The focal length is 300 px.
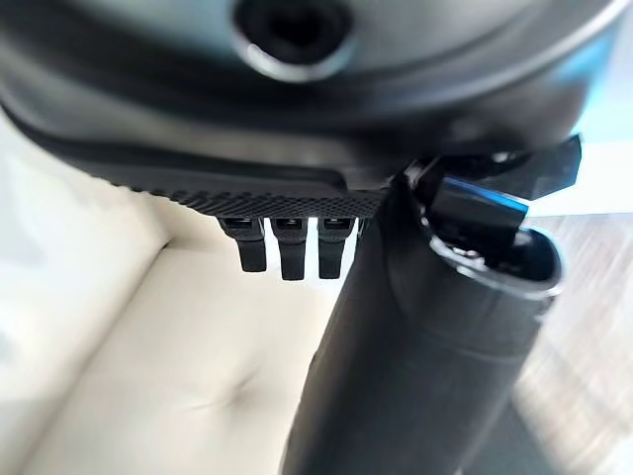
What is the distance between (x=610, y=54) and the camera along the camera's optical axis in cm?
4.4

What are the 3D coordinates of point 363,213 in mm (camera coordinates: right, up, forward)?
(10, 11, 94)

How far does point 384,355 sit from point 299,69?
5.7 cm

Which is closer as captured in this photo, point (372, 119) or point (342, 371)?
point (372, 119)

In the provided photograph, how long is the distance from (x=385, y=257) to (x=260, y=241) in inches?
3.91

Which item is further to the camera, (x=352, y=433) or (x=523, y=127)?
(x=352, y=433)

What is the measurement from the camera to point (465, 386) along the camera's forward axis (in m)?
0.062

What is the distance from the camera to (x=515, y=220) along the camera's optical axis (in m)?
0.062

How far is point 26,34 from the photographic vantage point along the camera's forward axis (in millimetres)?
41

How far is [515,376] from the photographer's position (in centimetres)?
6.3

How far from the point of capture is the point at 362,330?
6.9cm

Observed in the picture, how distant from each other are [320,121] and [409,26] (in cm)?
1.8

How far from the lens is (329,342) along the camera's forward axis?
8.1 centimetres

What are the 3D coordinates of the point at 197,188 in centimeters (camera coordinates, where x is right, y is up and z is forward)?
(-3.1, 1.4, 6.9)

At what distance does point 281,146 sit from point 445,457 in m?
0.079

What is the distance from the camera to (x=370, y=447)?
7.4 centimetres

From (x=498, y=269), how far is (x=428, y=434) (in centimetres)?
4.1

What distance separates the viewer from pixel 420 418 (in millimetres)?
67

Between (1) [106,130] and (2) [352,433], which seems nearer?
(1) [106,130]

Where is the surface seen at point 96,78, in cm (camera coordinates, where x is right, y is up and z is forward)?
(-3.6, 2.6, 4.6)

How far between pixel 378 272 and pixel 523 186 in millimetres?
37
